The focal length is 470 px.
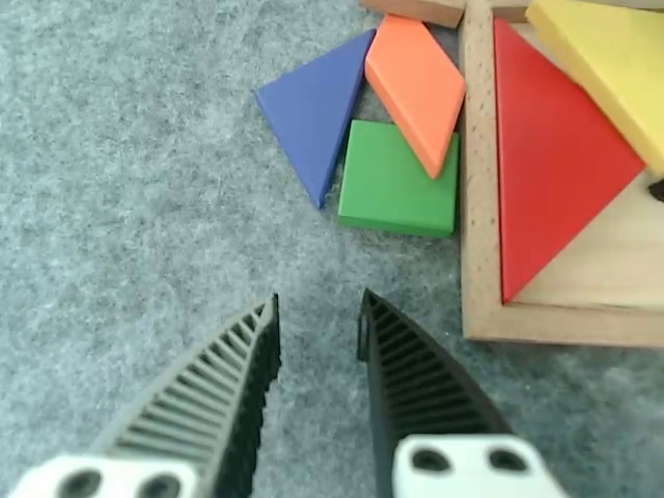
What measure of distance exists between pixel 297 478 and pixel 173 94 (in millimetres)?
127

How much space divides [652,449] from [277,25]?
0.17 metres

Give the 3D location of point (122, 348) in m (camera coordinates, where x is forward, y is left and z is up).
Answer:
(0.143, 0.060, -0.032)

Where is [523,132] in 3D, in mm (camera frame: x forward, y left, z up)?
(138, -59, 33)

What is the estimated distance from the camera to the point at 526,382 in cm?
13.6

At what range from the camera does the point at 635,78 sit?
136 mm

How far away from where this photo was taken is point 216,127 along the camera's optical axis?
157mm

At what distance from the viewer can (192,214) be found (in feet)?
0.50

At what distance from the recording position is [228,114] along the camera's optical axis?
0.16 m

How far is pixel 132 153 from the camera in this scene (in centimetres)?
15.7

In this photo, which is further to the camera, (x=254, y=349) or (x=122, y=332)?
(x=122, y=332)

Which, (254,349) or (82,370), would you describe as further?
(82,370)

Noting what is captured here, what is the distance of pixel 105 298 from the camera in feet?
0.48

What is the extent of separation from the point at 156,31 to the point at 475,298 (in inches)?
5.45

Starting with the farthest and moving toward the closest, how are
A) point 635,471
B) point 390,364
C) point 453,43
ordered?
point 453,43, point 635,471, point 390,364

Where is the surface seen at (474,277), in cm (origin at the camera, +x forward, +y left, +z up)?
(13.0, -4.2, -0.9)

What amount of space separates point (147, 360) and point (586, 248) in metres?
0.14

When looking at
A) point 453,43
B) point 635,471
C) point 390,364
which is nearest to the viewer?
point 390,364

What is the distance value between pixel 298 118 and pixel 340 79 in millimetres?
19

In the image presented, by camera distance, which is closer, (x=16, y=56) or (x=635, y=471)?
(x=635, y=471)

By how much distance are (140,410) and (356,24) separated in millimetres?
138

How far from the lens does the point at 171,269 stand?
14.8 centimetres

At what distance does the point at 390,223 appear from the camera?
139 mm
